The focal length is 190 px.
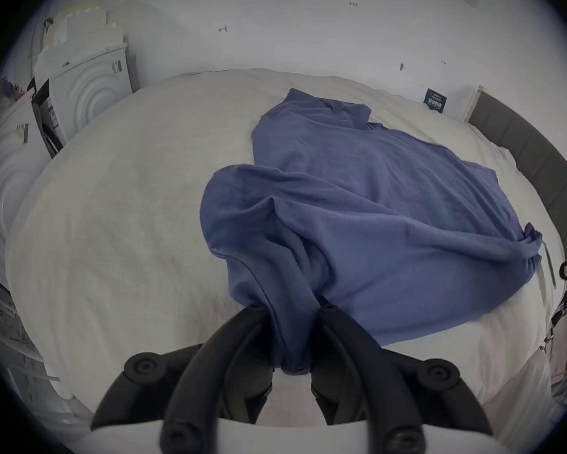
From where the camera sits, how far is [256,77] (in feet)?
1.772

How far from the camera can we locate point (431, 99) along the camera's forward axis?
2.357 feet

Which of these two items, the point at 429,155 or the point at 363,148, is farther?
the point at 429,155

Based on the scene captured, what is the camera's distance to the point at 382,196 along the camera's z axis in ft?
0.595

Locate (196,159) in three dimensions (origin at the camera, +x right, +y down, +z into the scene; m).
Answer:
(-0.113, -0.085, 0.213)

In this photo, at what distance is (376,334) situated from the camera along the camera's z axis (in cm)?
11.5

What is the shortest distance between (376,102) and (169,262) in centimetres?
65.6

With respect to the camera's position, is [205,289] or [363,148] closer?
[205,289]

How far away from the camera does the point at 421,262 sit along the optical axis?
14.1 cm

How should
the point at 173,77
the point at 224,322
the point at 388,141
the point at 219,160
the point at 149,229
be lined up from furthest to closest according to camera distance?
the point at 173,77, the point at 388,141, the point at 219,160, the point at 149,229, the point at 224,322

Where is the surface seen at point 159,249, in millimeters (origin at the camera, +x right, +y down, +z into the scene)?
(-110, 20, 142)

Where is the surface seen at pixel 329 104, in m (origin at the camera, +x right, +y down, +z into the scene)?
(0.089, -0.248, 0.316)

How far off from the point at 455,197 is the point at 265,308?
0.970 ft

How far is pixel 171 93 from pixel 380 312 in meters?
0.745

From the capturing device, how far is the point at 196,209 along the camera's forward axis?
16.8 cm

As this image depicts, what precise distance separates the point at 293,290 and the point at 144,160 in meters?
0.274

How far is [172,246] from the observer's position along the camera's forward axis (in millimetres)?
145

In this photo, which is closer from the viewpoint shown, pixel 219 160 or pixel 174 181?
pixel 174 181

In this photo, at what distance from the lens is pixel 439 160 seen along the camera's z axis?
256mm

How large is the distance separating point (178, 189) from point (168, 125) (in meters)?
0.207

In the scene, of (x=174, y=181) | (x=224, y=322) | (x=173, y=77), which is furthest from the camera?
(x=173, y=77)

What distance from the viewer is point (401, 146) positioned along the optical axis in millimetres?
258
